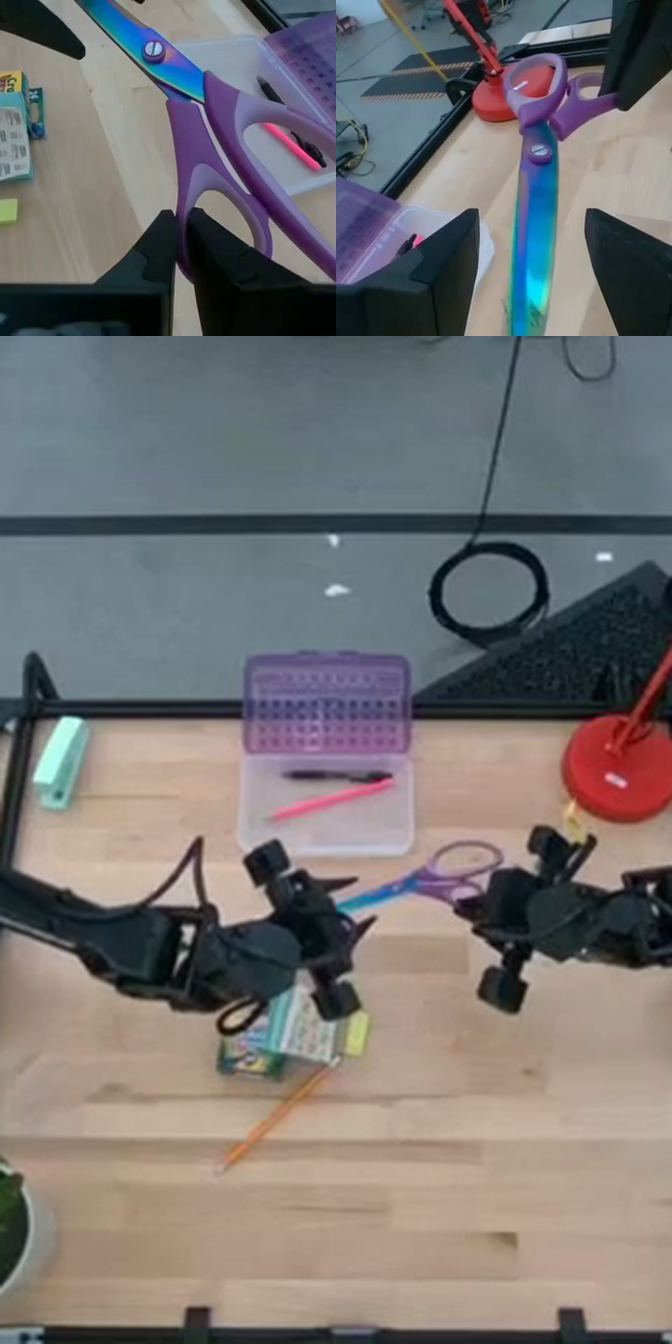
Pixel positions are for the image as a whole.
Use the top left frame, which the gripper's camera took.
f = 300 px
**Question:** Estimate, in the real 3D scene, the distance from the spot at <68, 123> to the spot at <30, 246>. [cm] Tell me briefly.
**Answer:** roughly 13.1cm

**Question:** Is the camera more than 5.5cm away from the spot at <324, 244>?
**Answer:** yes

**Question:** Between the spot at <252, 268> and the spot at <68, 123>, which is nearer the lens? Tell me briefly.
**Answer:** The spot at <252, 268> is the nearer one.

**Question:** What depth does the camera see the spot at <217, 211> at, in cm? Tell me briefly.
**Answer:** 28.6cm or so.

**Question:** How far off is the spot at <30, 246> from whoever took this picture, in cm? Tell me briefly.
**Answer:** It's about 23.4cm away.

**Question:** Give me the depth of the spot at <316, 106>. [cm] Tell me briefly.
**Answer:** I'd say 34.2cm.

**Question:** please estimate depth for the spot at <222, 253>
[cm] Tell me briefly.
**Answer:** 7.2cm or so.

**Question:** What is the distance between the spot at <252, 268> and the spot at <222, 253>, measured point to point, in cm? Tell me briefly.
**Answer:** Around 0.9cm, point to point.

